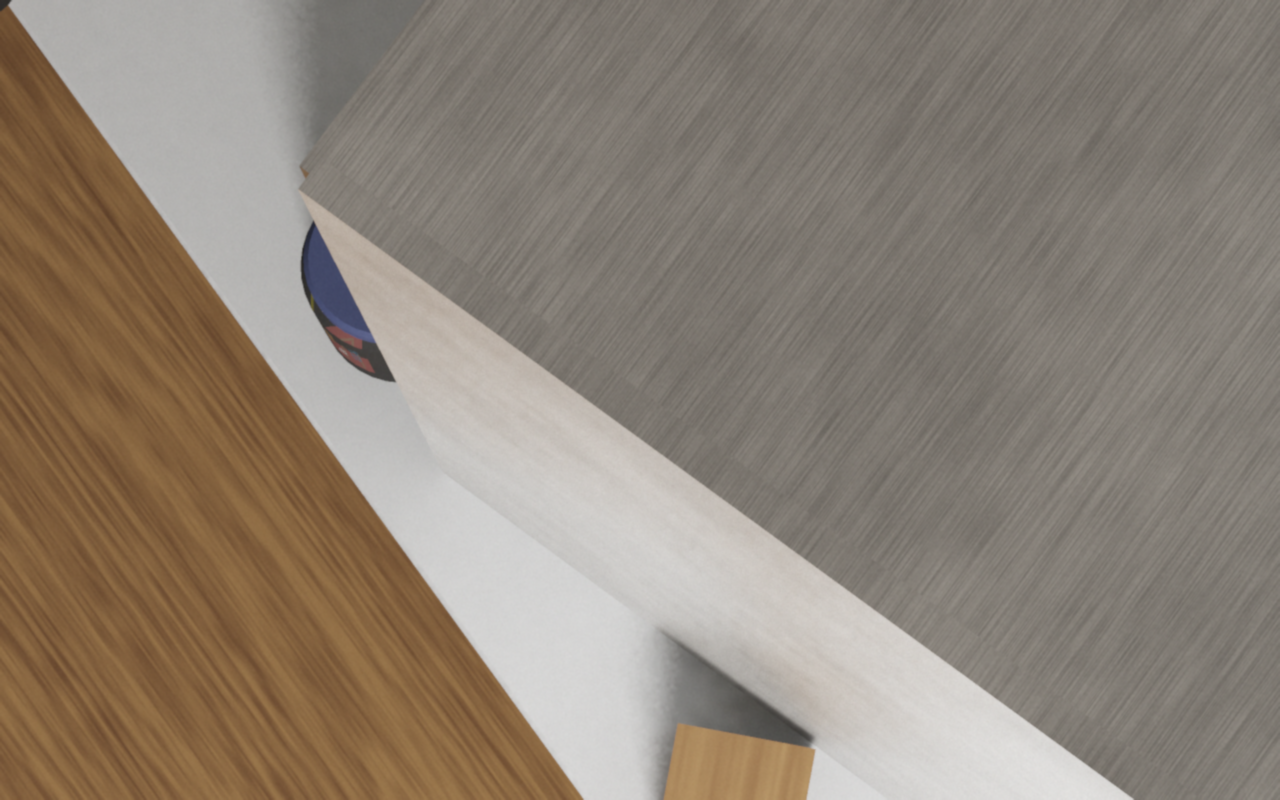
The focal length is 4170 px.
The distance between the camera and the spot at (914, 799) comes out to 161.8 centimeters.
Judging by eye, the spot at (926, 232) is 107.6 centimeters from the camera.
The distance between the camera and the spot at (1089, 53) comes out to 108.1 centimeters.
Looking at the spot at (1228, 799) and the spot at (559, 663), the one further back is the spot at (559, 663).
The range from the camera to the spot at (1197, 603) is 106.3 centimeters.
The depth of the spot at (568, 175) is 107.8 centimeters.
